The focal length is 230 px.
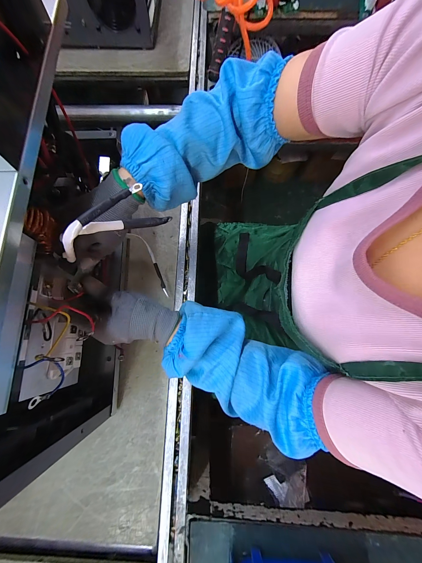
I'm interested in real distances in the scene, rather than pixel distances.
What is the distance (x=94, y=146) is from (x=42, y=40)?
22.5 centimetres

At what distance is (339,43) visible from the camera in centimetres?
20.1

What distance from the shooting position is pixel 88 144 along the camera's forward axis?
16.97 inches

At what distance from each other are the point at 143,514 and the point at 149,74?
96.9 cm

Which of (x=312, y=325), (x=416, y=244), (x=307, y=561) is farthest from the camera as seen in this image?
(x=307, y=561)

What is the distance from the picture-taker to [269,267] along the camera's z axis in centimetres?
50.4

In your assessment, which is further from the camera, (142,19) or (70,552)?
(142,19)

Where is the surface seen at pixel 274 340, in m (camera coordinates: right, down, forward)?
(0.121, 0.116, 0.449)

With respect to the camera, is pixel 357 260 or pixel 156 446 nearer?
pixel 357 260

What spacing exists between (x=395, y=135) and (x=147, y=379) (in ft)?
1.477

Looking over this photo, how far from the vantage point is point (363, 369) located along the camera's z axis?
0.201 metres

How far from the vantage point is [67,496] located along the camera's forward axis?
1.164 ft

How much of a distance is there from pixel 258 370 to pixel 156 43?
85.9 cm

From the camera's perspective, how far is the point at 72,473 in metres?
0.363

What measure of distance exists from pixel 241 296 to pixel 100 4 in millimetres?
772

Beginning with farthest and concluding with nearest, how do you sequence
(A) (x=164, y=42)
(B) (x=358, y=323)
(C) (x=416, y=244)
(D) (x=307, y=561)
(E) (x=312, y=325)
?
(A) (x=164, y=42)
(D) (x=307, y=561)
(E) (x=312, y=325)
(B) (x=358, y=323)
(C) (x=416, y=244)

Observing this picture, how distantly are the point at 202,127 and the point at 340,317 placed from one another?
10.16 inches

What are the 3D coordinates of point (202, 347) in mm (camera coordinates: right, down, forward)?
(-11, 79, 269)

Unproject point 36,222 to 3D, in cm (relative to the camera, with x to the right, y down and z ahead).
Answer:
(-20.3, -6.7, 24.9)

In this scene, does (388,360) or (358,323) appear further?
(358,323)

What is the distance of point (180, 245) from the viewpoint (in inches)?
18.86

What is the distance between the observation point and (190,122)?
0.262m

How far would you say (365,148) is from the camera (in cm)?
20.8
